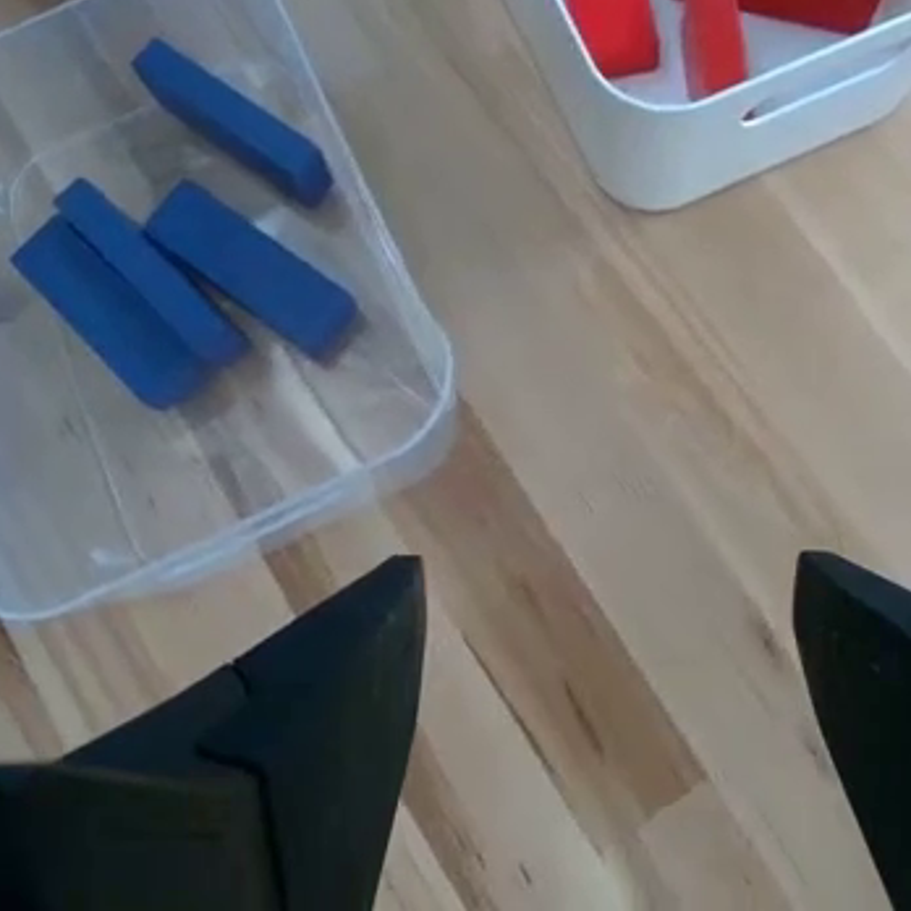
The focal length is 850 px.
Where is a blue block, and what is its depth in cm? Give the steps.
Position in the image: (205, 103)
Opposite edges: (138, 55), (328, 189)
Size in pixels = sqrt((328 - 138)**2 + (189 - 55)**2) = 232 px
Real size ~ 8.3 cm
Distance from the camera = focal length * real size / size in pixels = 850 * 8.3 / 232 = 30.4 cm
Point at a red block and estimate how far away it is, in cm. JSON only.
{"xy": [713, 30], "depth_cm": 29.0}
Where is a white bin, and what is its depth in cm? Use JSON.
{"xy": [671, 147], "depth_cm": 25.5}
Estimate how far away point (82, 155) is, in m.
0.321
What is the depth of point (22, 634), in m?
0.289
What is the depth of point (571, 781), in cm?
27.5
